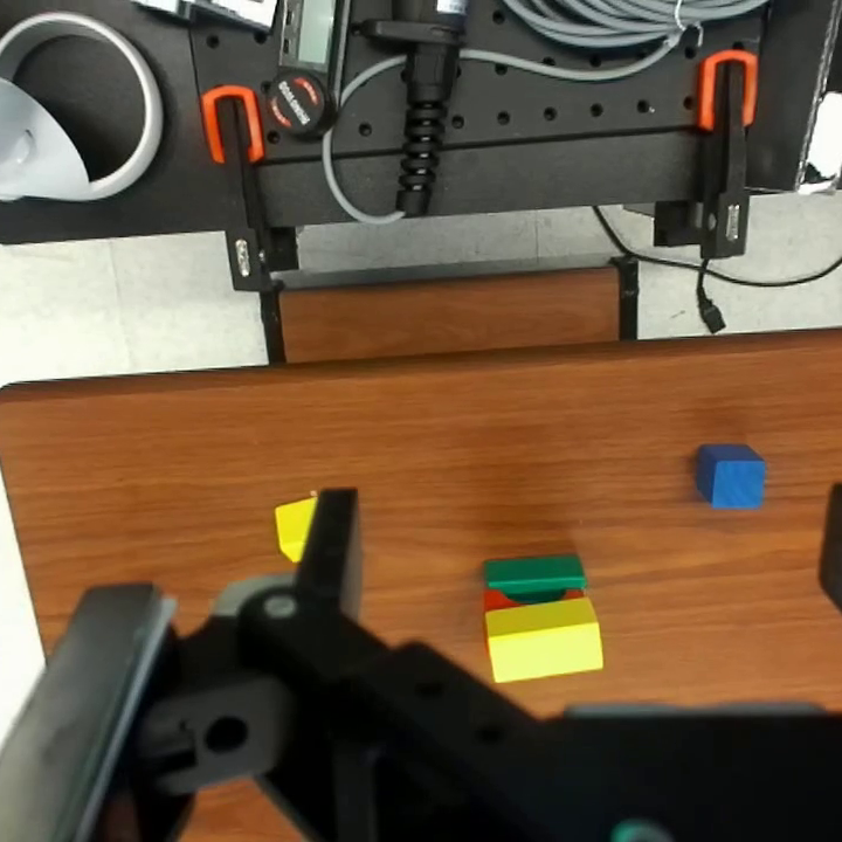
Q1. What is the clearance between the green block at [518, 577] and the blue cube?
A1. Approx. 0.085 metres.

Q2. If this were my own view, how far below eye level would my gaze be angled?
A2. Approx. 73 deg.

